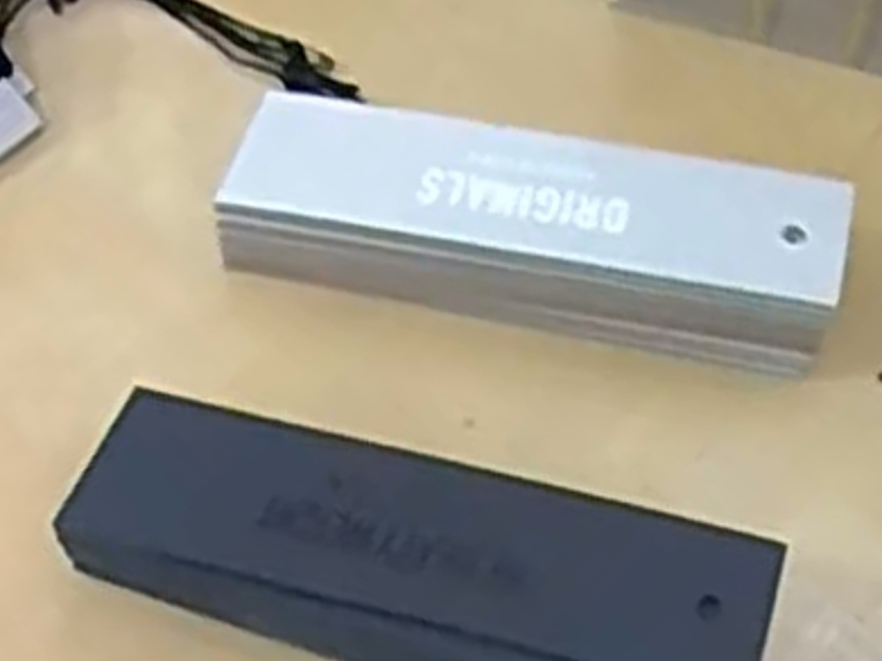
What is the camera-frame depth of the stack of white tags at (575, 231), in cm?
31.9
